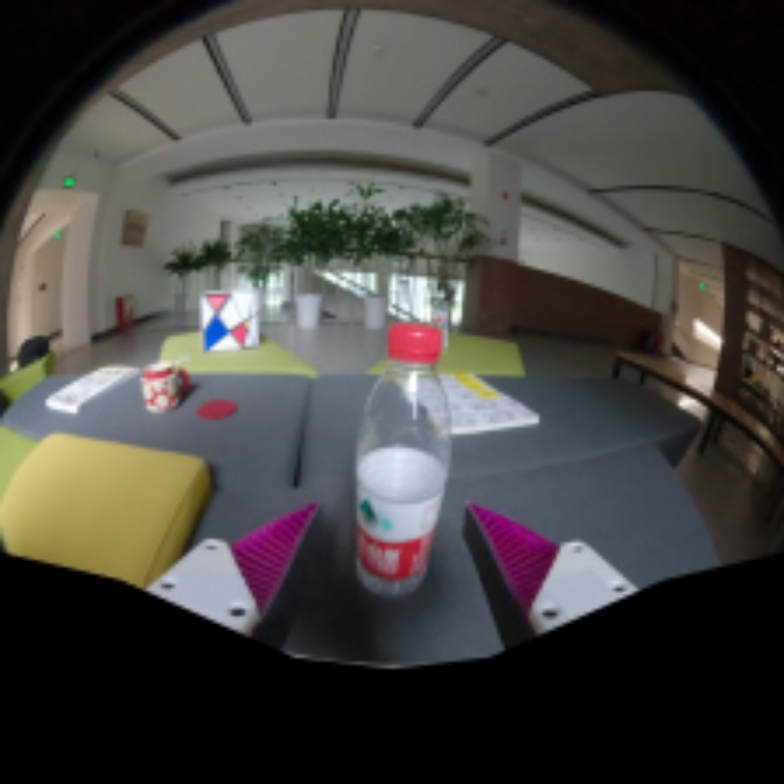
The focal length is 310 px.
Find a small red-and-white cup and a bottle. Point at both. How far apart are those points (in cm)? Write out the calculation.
Small red-and-white cup: at (166, 386), depth ≈ 50.5 cm
Bottle: at (404, 446), depth ≈ 17.8 cm
Offset in the image plane ≈ 47.7 cm
Depth offset = 50.5 − 17.8 = 32.7 cm
Distance = √(offset in the image plane² + depth offset²) = √(47.7² + 32.7²) = 57.8 cm
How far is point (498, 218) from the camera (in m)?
3.852
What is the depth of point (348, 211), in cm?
341.7
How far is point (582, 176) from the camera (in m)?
3.366
